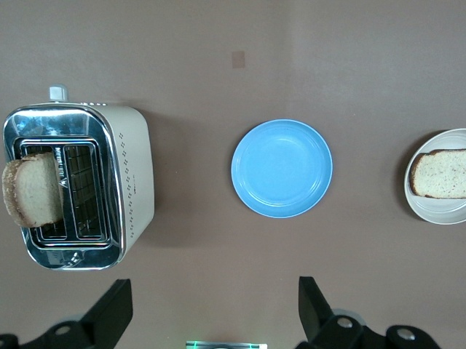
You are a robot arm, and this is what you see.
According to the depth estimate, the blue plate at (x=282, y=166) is 568 millimeters from the camera.
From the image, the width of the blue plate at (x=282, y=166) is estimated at 198 millimeters.
